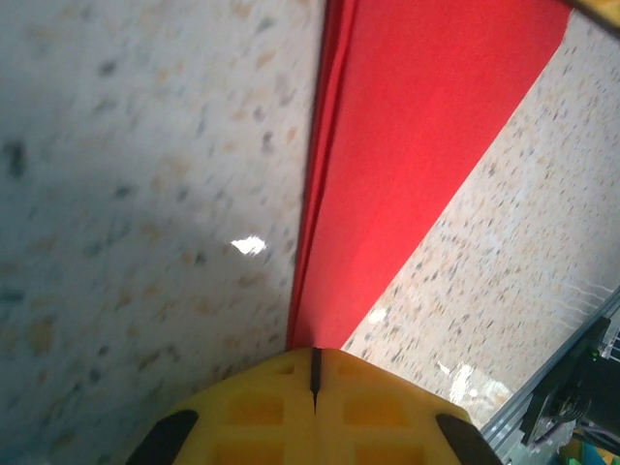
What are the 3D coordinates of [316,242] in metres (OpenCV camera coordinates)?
(0.001, 0.002, 0.081)

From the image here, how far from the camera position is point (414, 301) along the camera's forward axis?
121 mm

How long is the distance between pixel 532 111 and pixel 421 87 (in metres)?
0.065

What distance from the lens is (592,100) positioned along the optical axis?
0.164 meters

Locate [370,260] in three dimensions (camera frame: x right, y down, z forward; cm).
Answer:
(1.6, 0.7, 9.8)

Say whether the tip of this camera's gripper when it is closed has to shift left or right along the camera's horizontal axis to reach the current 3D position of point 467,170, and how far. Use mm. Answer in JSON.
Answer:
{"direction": "right", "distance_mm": 47}

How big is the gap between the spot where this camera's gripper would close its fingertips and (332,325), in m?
0.012

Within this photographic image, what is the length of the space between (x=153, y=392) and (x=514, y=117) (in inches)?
5.05

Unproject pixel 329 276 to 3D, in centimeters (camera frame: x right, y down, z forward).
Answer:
(0.5, 1.0, 8.9)

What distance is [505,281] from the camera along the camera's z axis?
6.77 inches

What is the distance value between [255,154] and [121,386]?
45mm

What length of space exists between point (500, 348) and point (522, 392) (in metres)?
0.126

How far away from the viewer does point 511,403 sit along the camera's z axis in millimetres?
280

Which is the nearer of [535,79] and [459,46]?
[459,46]

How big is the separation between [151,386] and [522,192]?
0.146 m

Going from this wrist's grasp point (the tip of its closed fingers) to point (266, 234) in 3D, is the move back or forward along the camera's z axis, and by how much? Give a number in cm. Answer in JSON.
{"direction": "back", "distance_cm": 2.1}

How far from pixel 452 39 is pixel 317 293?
0.223 ft

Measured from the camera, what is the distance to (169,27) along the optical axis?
0.161 feet

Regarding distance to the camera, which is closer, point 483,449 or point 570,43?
point 483,449

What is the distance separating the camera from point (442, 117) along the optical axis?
0.099m

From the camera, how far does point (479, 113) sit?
0.110 metres

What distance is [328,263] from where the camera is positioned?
0.087 metres

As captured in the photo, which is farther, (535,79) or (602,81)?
(602,81)

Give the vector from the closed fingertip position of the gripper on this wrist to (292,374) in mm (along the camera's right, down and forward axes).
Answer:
(-5, -5, -16)

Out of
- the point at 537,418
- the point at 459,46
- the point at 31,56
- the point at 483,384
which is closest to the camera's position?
the point at 31,56

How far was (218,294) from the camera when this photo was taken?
6.9 cm

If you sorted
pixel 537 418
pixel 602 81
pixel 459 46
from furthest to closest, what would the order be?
pixel 537 418
pixel 602 81
pixel 459 46
